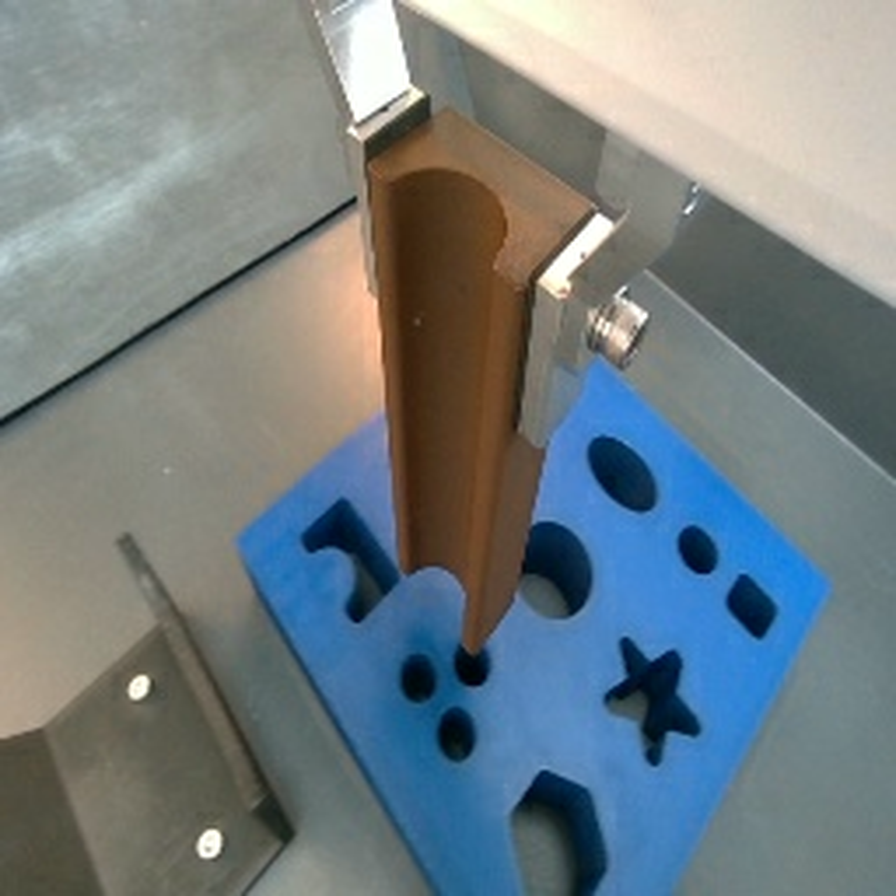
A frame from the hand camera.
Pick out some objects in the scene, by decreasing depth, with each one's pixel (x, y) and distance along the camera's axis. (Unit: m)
- blue shape sorting board: [628, 708], 0.303 m
- black metal bracket: [145, 782], 0.272 m

